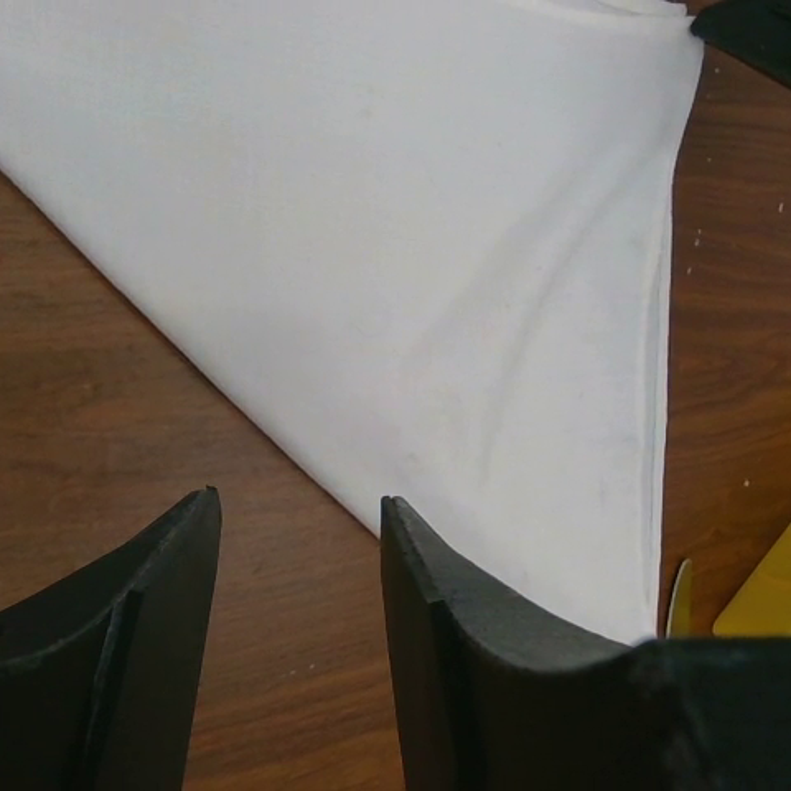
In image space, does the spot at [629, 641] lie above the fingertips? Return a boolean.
false

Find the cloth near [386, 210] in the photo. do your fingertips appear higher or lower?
lower

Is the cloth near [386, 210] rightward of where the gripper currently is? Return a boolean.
true

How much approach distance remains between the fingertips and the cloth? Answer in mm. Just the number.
185

